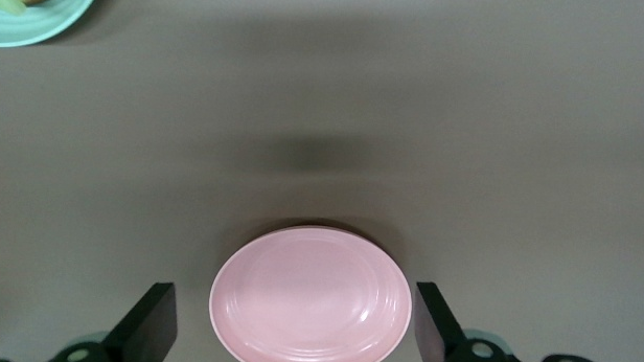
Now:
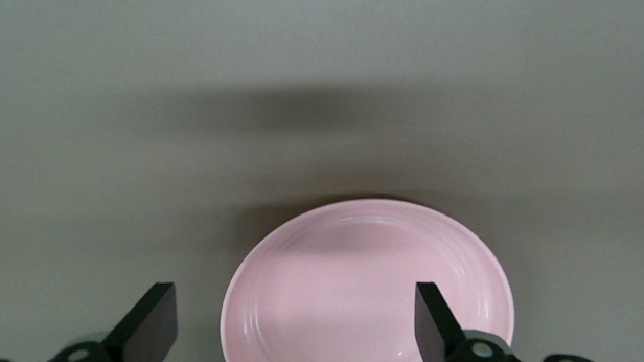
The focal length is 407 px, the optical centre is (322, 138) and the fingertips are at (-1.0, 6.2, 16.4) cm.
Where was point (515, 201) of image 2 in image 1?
[421, 230]
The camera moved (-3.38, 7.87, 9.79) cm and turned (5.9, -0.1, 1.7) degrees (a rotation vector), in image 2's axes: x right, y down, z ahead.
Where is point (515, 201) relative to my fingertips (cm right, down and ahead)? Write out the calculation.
In image 1: (421, 230)
Lens distortion: small
Without the rotation = (421, 230) rotated by (-5.9, 0.1, -1.7) degrees = (428, 272)
Disparity in x = 428 − 515 = -87 px
Pixels from centre = 428 − 322 = 106 px
Depth = (focal length × move right − pixels from centre × move ahead) / disparity = (407 × (-3.38) − 106 × 9.79) / (-87) = (-1375.66 − 1037.74) / (-87) = -2413.4 / (-87) = 27.7 cm
Right of the camera ≈ 13.4 cm
Down from the camera ≈ 4.3 cm
Offset = (right, down, depth) − fingertips = (13.4, 4.3, 27.7) − (-1.0, 6.2, 16.4) = (14.4, -1.9, 11.3) cm
If I closed now, would that point be between the fingertips? no
